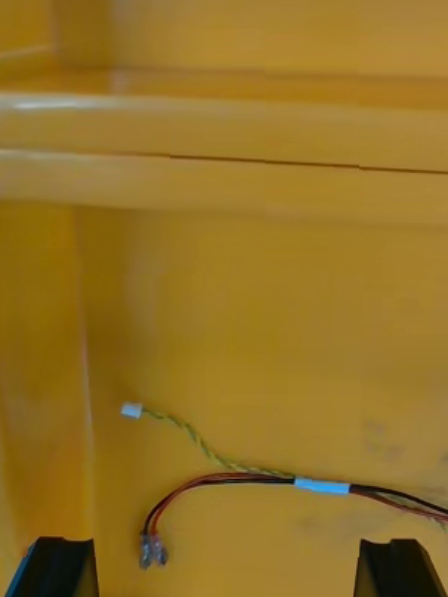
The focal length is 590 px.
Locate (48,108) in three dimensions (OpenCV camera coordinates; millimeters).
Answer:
(-46, -50, 152)

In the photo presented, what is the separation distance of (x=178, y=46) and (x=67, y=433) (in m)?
0.16

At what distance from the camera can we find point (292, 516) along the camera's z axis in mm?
273

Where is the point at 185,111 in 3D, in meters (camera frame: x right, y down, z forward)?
(-0.010, -0.048, 0.147)

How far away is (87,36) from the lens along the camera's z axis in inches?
8.06

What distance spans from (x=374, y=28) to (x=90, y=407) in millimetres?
194

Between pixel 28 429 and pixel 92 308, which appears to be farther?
pixel 92 308

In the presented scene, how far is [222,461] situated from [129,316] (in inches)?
3.10

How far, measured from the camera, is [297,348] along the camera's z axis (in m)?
0.24

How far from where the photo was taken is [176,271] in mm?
235

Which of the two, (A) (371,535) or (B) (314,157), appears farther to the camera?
(A) (371,535)

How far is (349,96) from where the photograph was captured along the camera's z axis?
16.2 cm

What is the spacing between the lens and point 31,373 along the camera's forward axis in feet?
0.70

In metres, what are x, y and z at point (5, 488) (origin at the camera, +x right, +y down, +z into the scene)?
(-0.077, 0.067, 0.209)

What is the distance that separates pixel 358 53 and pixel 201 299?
0.11 m

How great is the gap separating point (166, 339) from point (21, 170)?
10.7 centimetres

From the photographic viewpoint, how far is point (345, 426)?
9.83 inches

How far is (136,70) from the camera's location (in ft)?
0.68

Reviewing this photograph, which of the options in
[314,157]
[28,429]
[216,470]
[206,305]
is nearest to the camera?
[314,157]

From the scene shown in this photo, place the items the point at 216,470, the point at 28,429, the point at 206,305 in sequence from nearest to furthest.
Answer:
1. the point at 28,429
2. the point at 206,305
3. the point at 216,470

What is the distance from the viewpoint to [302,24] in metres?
0.19

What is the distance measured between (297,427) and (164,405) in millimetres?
59

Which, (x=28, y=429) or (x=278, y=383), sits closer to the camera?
(x=28, y=429)
